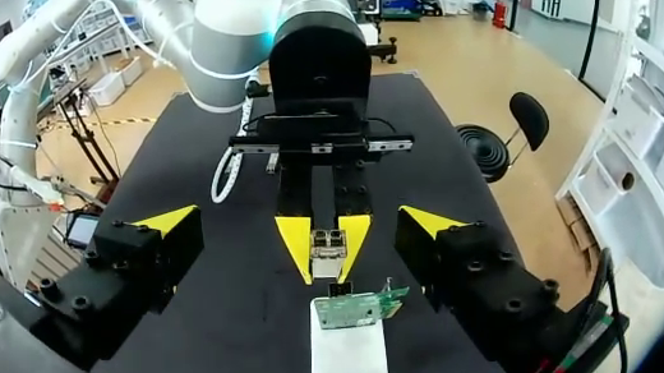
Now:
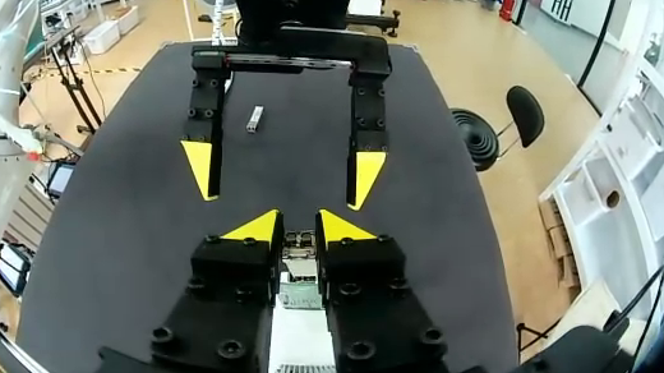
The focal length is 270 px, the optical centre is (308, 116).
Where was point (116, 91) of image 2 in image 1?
[128, 142]
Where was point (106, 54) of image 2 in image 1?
[113, 105]
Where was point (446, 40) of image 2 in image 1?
[444, 58]
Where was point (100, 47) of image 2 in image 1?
[106, 99]
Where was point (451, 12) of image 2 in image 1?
[445, 29]
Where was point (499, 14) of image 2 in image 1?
[493, 23]
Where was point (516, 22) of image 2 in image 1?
[510, 28]
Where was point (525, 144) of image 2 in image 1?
[534, 148]
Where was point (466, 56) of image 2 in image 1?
[466, 72]
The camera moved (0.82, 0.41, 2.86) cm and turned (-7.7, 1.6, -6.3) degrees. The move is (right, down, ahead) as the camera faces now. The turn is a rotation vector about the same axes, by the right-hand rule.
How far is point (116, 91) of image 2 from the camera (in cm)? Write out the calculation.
Same point in image 1: (128, 142)
Lens distortion: too large to triangulate
Depth by eye ≈ 175.8 cm
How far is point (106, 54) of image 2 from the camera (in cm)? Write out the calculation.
Same point in image 1: (113, 105)
Lens distortion: too large to triangulate
Depth by eye ≈ 223.1 cm
